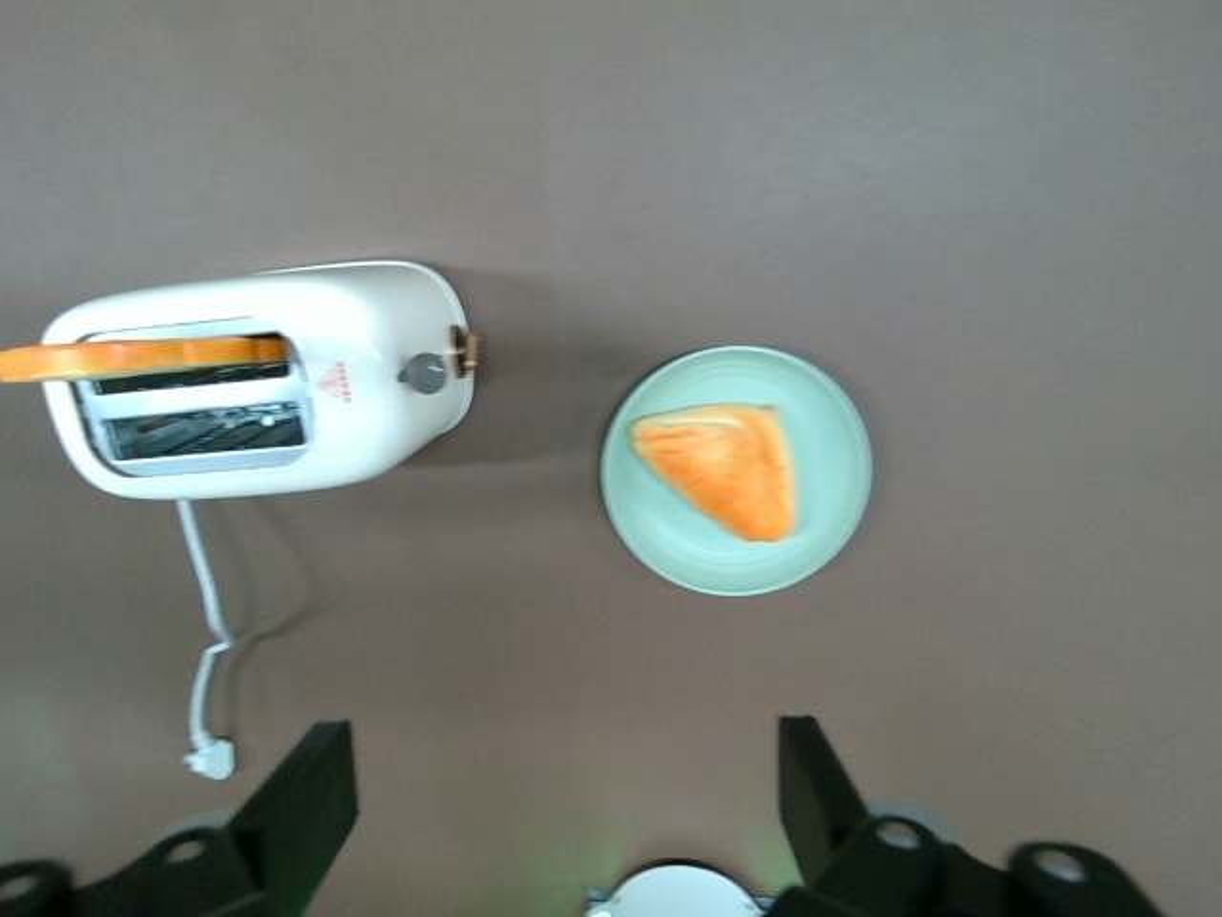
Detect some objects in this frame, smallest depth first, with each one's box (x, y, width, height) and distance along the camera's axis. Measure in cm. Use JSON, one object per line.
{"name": "bread slice", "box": [0, 336, 288, 46], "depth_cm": 35.8}
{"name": "white toaster", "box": [44, 262, 433, 237], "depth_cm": 42.3}
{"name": "bread slice", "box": [632, 403, 164, 140], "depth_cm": 53.8}
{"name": "light green plate", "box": [601, 346, 272, 250], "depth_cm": 56.3}

